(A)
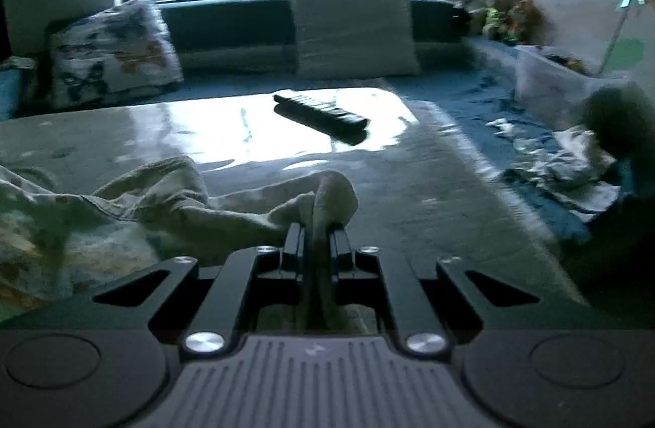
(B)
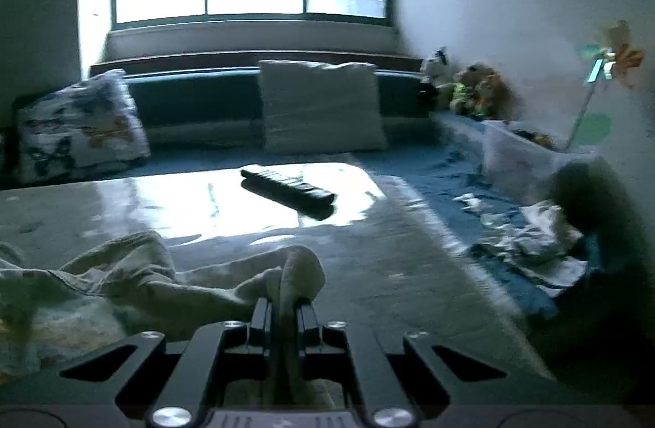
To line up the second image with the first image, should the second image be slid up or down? up
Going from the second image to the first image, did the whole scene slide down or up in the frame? up
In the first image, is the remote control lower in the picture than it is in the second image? no
